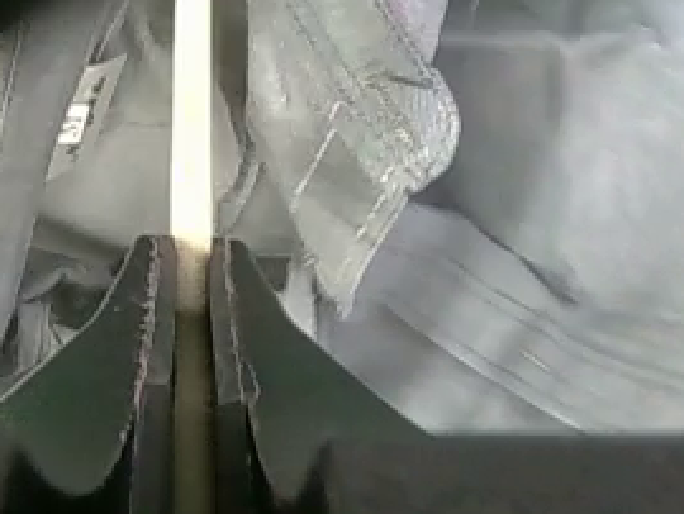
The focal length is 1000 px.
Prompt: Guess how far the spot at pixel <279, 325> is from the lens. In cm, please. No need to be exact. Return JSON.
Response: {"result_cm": 11}

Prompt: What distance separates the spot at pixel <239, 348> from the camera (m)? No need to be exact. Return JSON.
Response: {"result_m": 0.10}

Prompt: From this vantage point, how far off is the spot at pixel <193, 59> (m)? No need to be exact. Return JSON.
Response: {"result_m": 0.17}

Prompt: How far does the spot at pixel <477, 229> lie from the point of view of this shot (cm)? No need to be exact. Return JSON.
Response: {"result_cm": 38}

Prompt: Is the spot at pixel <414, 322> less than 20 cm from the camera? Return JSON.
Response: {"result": false}

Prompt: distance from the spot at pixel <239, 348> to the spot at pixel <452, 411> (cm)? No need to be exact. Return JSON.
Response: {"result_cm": 28}

